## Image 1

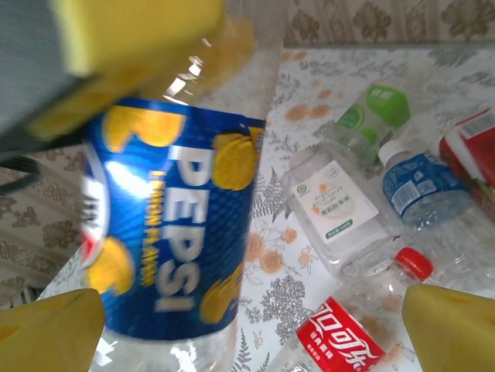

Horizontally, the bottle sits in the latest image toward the right.
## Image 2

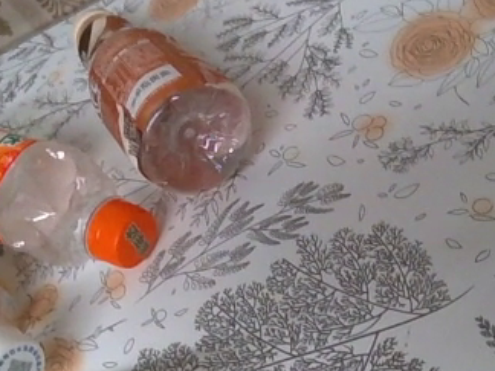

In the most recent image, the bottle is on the left.
